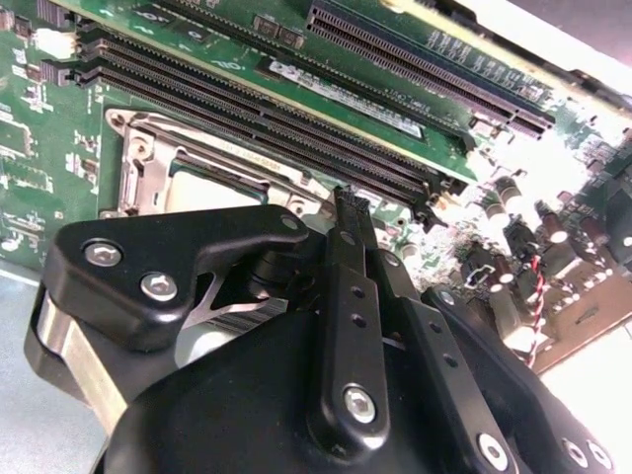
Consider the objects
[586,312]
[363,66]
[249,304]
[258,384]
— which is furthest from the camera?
[586,312]

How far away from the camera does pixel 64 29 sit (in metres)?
0.127

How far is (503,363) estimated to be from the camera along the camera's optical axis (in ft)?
0.320

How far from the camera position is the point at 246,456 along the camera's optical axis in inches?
2.17

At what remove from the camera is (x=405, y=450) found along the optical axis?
0.219 ft

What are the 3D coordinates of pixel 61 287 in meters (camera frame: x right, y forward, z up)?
(-0.045, 0.068, -0.009)

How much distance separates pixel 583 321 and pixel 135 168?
0.202 m

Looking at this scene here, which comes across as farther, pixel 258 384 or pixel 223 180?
pixel 223 180

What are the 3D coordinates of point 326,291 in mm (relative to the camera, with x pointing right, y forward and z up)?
(3, 91, -13)

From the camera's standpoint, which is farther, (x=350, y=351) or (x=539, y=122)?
(x=539, y=122)

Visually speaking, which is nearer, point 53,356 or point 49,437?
point 53,356

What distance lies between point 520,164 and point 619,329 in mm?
75

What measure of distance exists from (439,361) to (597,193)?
0.126m

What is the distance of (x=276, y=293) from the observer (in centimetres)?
11.1

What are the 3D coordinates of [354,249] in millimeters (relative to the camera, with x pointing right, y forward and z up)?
(12, 122, -5)

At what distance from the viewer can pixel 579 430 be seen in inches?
3.29

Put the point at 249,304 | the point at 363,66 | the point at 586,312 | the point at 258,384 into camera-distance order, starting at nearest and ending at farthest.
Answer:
the point at 258,384 < the point at 249,304 < the point at 363,66 < the point at 586,312

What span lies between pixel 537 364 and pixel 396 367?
0.433ft

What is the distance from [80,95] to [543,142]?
18.0 cm

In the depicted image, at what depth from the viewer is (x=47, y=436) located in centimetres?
17.5

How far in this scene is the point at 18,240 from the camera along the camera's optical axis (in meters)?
0.209

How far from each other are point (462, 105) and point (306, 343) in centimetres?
10.7

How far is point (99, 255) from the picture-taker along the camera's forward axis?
0.237 ft
